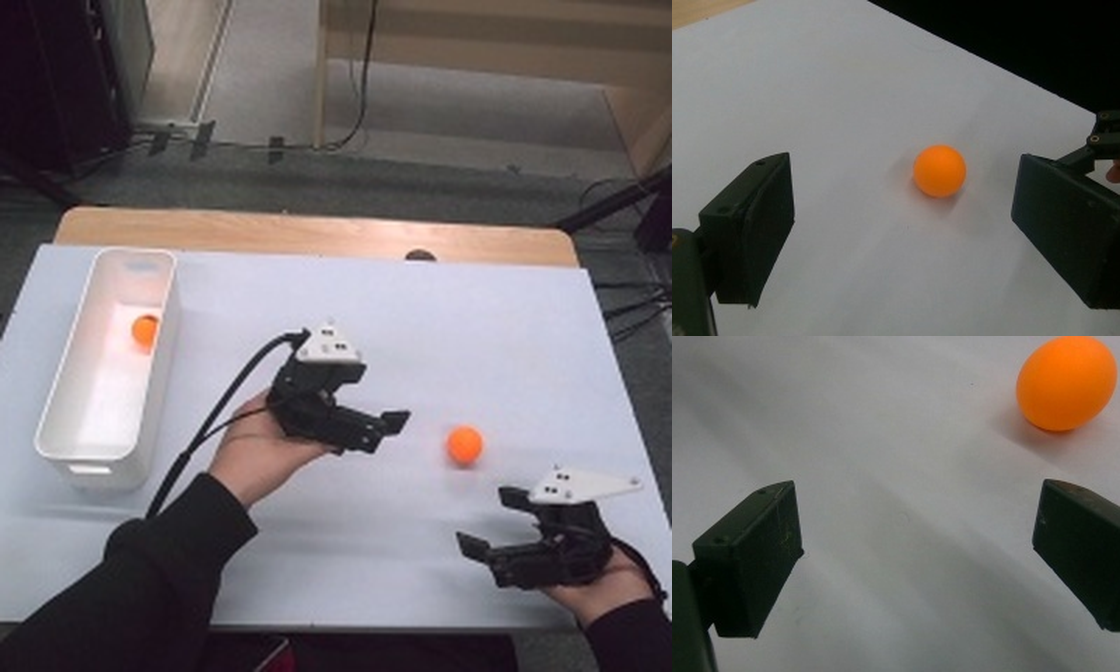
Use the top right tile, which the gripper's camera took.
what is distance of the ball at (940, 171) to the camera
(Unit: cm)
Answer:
21.9 centimeters from the camera.
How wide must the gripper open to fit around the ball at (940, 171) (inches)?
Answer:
Probably around 1.5 inches.
